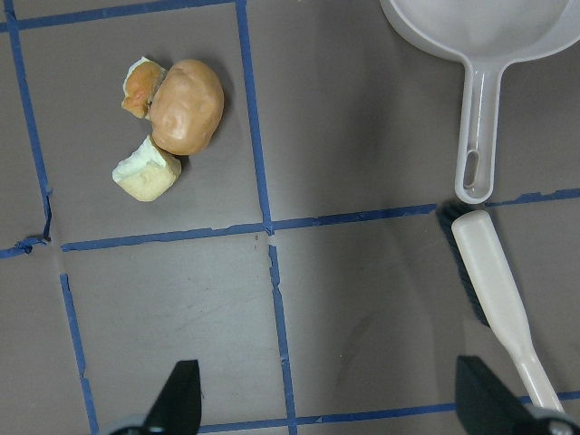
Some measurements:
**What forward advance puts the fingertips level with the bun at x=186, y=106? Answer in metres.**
The bun at x=186, y=106 is 0.251 metres ahead.

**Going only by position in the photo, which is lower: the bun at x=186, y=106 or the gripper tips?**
In the photo, the gripper tips appear lower than the bun at x=186, y=106.

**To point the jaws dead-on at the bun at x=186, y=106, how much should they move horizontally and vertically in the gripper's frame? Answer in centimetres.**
The gripper should go 11.4 centimetres left and 13.6 centimetres up.

